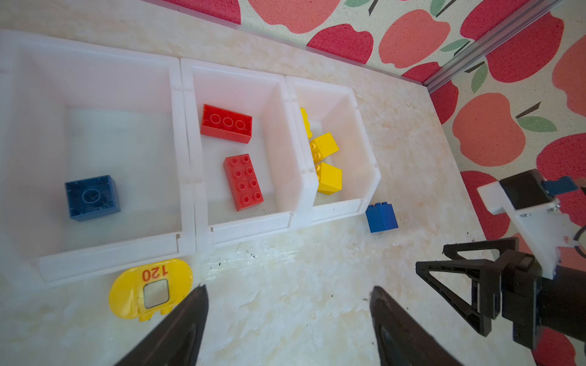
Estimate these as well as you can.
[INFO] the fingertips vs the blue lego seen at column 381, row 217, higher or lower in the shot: Lower.
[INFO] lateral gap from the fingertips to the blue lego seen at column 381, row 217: Right 154 mm.
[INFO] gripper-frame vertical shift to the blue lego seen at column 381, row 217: Down 115 mm.
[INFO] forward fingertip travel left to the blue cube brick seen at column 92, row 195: 108 mm.
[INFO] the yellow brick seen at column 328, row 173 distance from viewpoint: 307 mm.
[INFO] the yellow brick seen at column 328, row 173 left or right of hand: Right.
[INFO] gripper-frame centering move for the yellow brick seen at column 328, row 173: Right 63 mm; down 43 mm.
